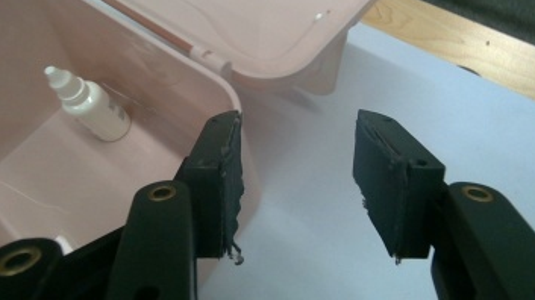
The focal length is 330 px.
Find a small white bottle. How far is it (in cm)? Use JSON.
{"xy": [93, 106], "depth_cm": 24.2}
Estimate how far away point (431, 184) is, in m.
0.07
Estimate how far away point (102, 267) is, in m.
0.06
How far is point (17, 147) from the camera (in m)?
0.29
